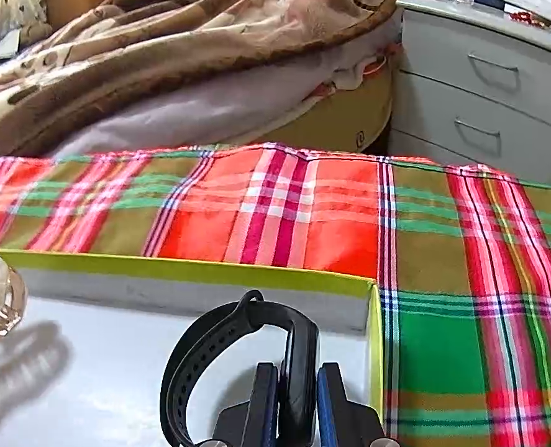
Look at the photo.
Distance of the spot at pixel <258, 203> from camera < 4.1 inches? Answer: No.
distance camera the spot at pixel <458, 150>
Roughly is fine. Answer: 73 centimeters.
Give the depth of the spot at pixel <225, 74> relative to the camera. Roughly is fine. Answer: 52 centimeters.
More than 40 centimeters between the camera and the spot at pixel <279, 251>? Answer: No.
